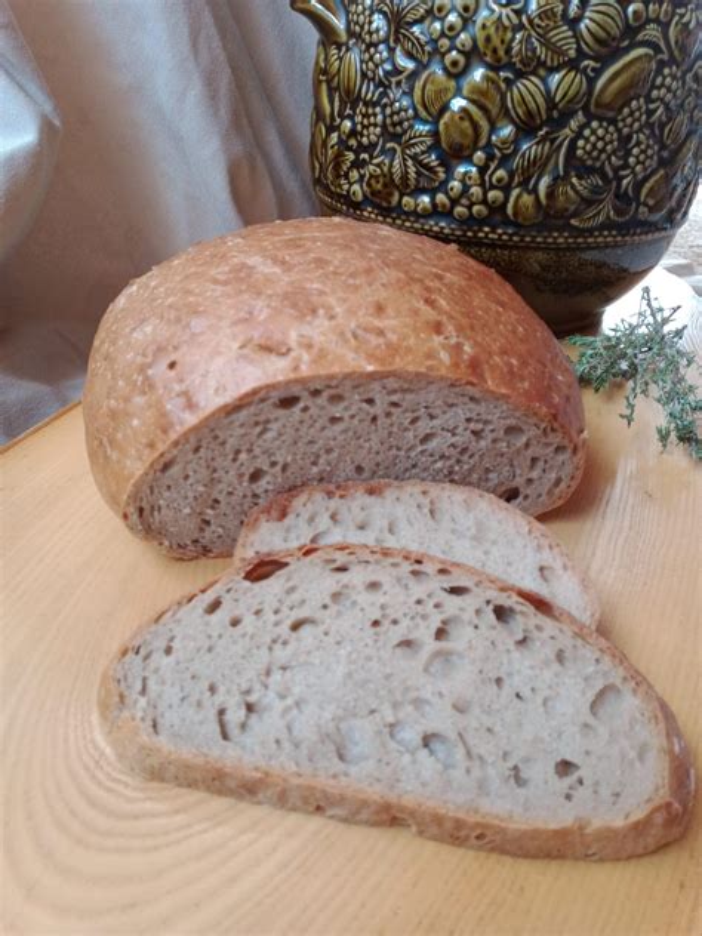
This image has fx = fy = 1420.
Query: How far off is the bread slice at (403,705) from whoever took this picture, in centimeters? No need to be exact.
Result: 42
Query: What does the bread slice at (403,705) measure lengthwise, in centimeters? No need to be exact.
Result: 17
